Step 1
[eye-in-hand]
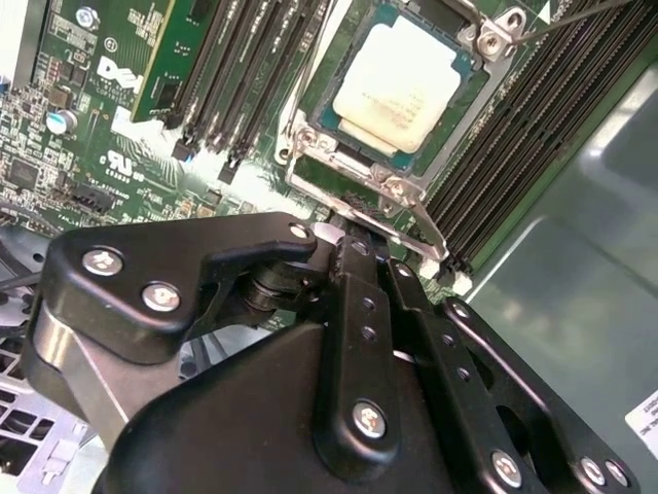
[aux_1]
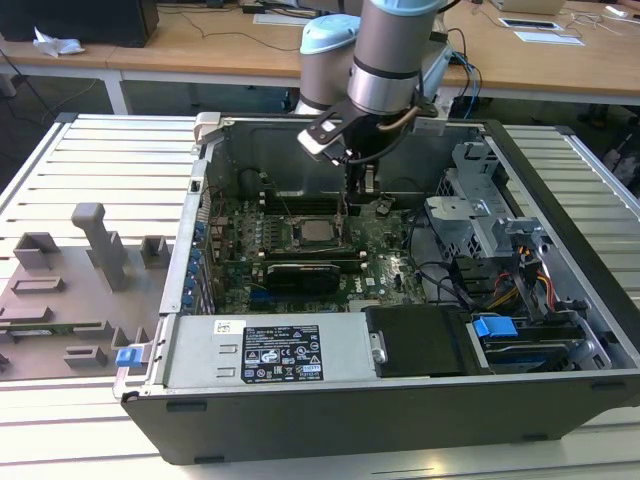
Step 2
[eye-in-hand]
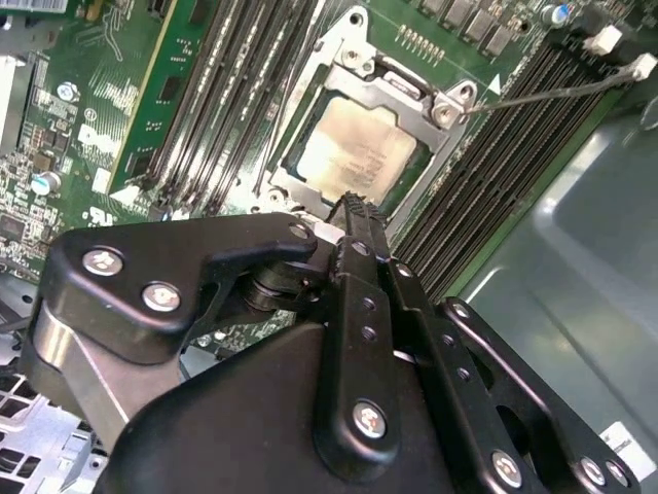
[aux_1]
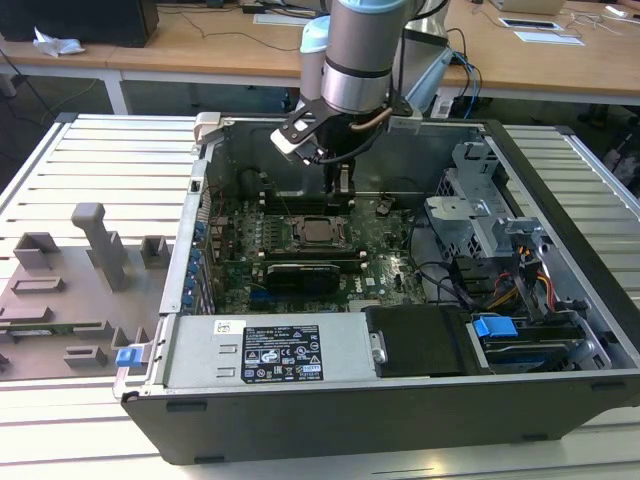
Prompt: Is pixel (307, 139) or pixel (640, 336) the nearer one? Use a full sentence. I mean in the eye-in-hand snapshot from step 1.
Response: Between pixel (307, 139) and pixel (640, 336), the one closer to the camera is pixel (640, 336).

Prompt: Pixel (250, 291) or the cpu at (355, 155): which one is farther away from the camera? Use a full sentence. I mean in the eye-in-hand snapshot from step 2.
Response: Looking at pixel (250, 291) and the cpu at (355, 155), the one further back is the cpu at (355, 155).

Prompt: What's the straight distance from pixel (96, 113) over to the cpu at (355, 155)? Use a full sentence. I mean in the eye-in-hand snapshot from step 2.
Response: Between pixel (96, 113) and the cpu at (355, 155), the distance is 11.4 centimetres.

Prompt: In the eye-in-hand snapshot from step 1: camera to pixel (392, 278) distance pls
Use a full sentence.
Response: Looking through the camera, pixel (392, 278) is about 12.6 centimetres away.

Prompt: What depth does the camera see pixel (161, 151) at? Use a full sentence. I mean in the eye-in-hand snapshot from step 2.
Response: Pixel (161, 151) lies at roughly 17.9 centimetres from the camera.

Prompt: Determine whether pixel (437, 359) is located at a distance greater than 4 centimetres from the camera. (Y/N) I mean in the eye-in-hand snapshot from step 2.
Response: Y

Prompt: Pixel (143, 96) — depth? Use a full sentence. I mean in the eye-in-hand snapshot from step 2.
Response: Along the camera's viewing axis, pixel (143, 96) is 14.2 centimetres out.

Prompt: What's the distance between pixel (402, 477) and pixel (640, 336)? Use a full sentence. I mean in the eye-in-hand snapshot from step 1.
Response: The estimated distance from pixel (640, 336) to pixel (402, 477) is 11.4 centimetres.

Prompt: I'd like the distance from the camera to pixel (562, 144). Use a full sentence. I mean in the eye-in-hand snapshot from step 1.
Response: The distance between the lens and pixel (562, 144) is 18.7 centimetres.

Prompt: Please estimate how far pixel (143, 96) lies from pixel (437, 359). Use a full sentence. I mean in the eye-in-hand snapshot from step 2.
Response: Measured point to point, pixel (143, 96) and pixel (437, 359) are 12.9 centimetres apart.

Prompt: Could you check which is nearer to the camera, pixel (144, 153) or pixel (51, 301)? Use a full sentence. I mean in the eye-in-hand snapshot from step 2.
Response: Weighing pixel (144, 153) against pixel (51, 301) for camera distance, the nearer is pixel (51, 301).

